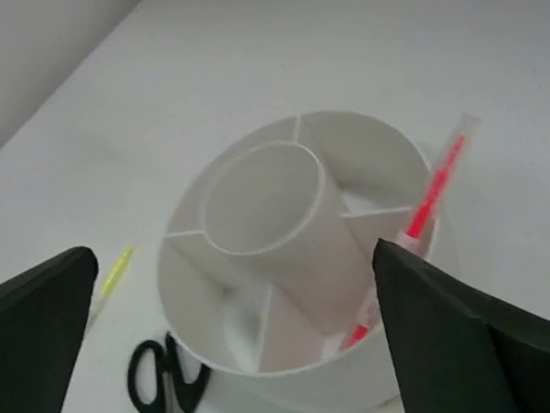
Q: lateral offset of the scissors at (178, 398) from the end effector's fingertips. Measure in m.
0.041 meters left to line up with the scissors at (178, 398).
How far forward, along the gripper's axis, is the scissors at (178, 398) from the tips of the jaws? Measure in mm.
Something like 20 millimeters.
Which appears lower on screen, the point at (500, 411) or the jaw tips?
In the 2D image, the point at (500, 411) appears lower than the jaw tips.
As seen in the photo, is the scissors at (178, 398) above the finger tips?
No.
